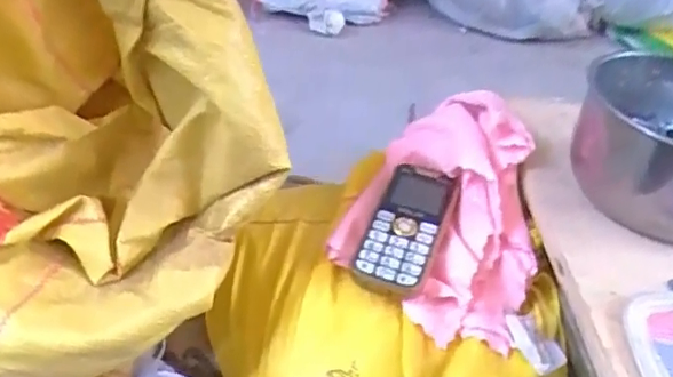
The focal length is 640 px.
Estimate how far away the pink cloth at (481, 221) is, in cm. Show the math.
Edge pixels: (445, 99), (444, 347)
True size ≈ 21.1 cm
Size in pixels = sqrt((445 - 444)^2 + (347 - 99)^2) = 248 px
Distance from the camera = focal length * true size / size in pixels = 640 * 21.1 / 248 = 54.5 cm
